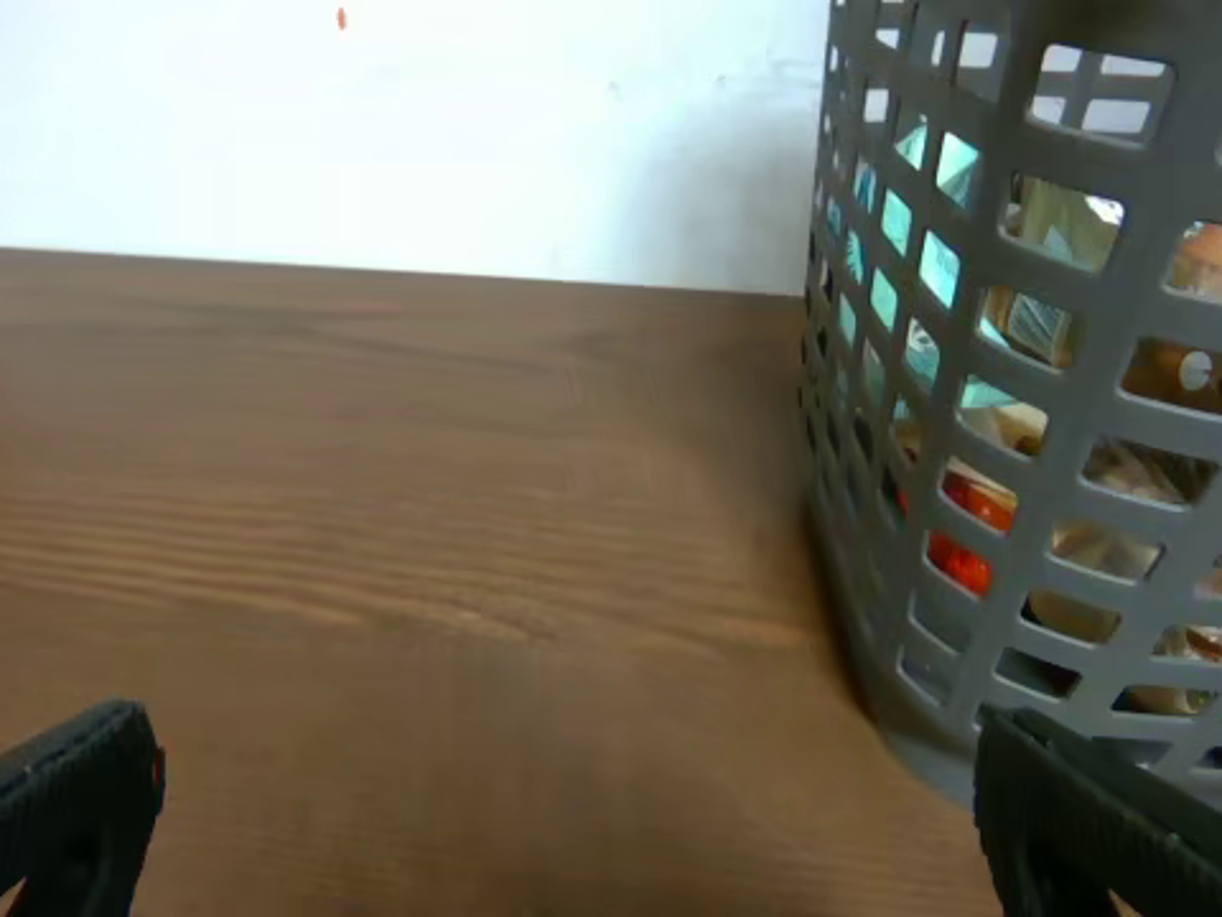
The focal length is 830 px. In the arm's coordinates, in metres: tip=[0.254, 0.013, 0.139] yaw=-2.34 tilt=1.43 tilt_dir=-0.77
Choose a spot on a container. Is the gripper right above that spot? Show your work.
Container: pixel (1095, 406)
Spot straight below the gripper: below the image
Gap right in the image ≈ 0.107 m
Gap up in the image ≈ 0.084 m
Image right, in the arm's axes = (cos(yaw), sin(yaw)) = (cos(-2.34), sin(-2.34)) = (-0.696, -0.718)
Image up, in the arm's axes = (-sin(yaw), cos(yaw)) = (0.718, -0.696)
Move = gap right · image right + gap up · image up = 0.107 · (-0.696, -0.718) + 0.084 · (0.718, -0.696) = (-0.014, -0.135) m
Goal = tip + move = (0.254, 0.013) + (-0.014, -0.135) = (0.240, -0.122) m
Distance to move = √((-0.014)² + (-0.135)²) = 0.136 m
Lined up (within 0.02 m)? 0.136 ≥ 0.02, so no
